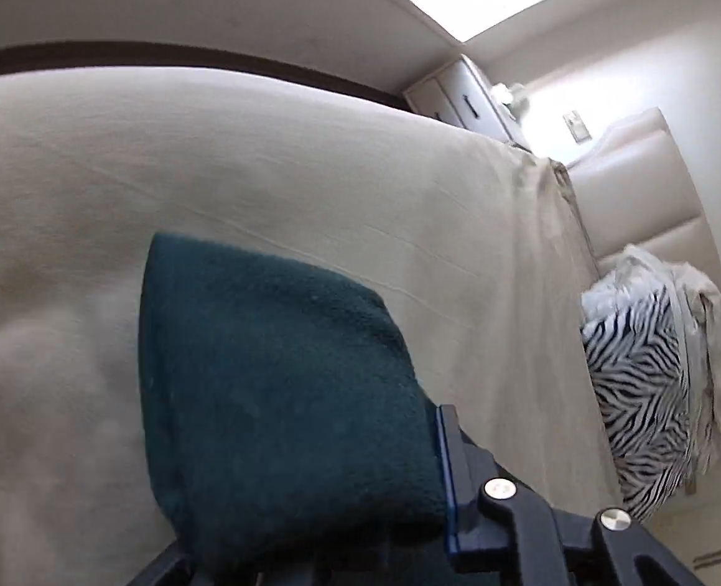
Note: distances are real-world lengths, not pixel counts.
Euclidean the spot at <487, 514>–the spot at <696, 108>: 2.27 m
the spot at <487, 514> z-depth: 0.07 m
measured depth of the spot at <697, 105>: 1.21 m
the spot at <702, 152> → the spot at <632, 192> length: 0.56 m
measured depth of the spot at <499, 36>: 1.56 m
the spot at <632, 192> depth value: 1.36 m
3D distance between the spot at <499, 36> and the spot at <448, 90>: 0.50 m
